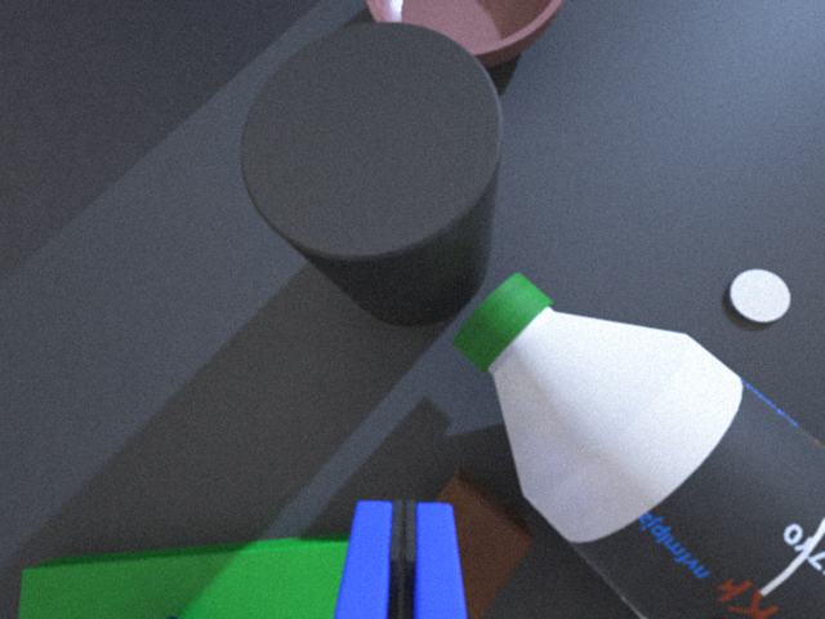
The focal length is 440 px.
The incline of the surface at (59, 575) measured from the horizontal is 0°.
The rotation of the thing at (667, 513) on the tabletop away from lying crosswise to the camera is 46°.
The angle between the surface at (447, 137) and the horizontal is 0°.
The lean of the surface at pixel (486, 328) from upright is 66°.
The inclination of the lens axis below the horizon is 75°.
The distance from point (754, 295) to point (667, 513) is 10 cm.
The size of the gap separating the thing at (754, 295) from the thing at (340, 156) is 8 cm.
